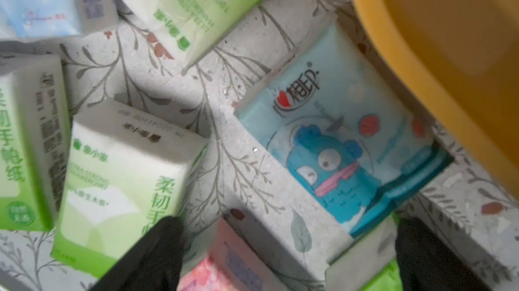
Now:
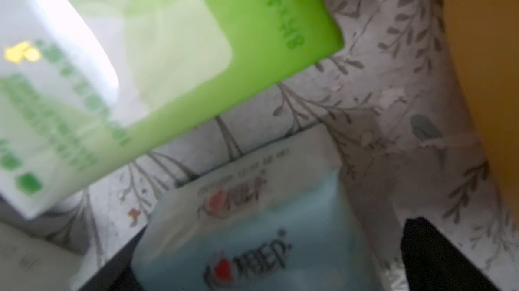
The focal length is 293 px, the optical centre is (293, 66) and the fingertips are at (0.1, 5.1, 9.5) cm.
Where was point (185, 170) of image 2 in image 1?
[262, 67]
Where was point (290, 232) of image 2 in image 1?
[314, 63]
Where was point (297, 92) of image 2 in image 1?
out of view
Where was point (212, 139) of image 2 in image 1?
[276, 40]
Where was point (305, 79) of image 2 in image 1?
out of view
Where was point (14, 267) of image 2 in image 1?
[173, 135]
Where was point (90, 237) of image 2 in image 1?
[210, 126]
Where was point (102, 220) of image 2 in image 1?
[216, 112]
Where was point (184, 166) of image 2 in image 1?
[261, 64]
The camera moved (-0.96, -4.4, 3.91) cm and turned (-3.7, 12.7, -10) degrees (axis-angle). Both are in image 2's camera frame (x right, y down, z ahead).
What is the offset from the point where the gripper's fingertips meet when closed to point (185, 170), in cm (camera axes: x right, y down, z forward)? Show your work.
Same point in image 1: (262, 67)
Lens distortion: small
Without the rotation = (262, 67) rotated by (3.7, -12.7, 10) degrees = (196, 36)
Disparity in y = 36 - 170 = -134 px
Pixels from centre = 36 - 66 = -30 px
Depth = (focal length × move down - pixels from centre × move ahead) / disparity = (293 × (-4.4) - (-30) × 3.91) / (-134) = (-1289.2 - (-117.3)) / (-134) = -1171.9 / (-134) = 8.7 cm
Right of the camera ≈ -3.2 cm
Down from the camera ≈ 2.9 cm
From the fingertips = (right, down, depth) - fingertips = (-3.2, 2.9, 8.7) - (0.1, 5.1, 9.5) = (-3.3, -2.2, -0.8) cm
Between the fingers? no
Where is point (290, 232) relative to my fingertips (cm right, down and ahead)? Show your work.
Same point in image 1: (314, 63)
Lens distortion: small
Without the rotation = (314, 63) rotated by (3.7, -12.7, 10) degrees = (251, 42)
Disparity in y = 42 - 232 = -190 px
Pixels from centre = 42 - 66 = -24 px
Depth = (focal length × move down - pixels from centre × move ahead) / disparity = (293 × (-4.4) - (-24) × 3.91) / (-190) = (-1289.2 - (-93.84)) / (-190) = -1195.36 / (-190) = 6.3 cm
Right of the camera ≈ -0.1 cm
Down from the camera ≈ 3.4 cm
From the fingertips = (right, down, depth) - fingertips = (-0.1, 3.4, 6.3) - (0.1, 5.1, 9.5) = (-0.2, -1.7, -3.2) cm
Between the fingers? no
